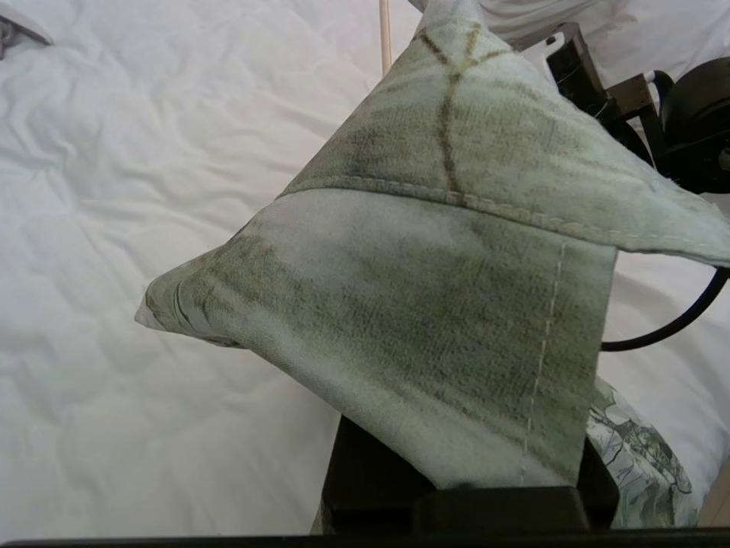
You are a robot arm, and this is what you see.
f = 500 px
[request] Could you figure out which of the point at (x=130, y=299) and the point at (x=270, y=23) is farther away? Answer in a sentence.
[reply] Comparing how far the point at (x=130, y=299) and the point at (x=270, y=23) are from the camera, the farther is the point at (x=270, y=23).
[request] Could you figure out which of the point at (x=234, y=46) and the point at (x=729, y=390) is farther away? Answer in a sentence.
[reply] Comparing how far the point at (x=234, y=46) and the point at (x=729, y=390) are from the camera, the farther is the point at (x=234, y=46).
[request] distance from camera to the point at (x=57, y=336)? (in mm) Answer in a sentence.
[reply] The camera sees the point at (x=57, y=336) at a depth of 415 mm.
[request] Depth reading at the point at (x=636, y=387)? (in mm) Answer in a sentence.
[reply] Seen from the camera, the point at (x=636, y=387) lies at a depth of 461 mm.
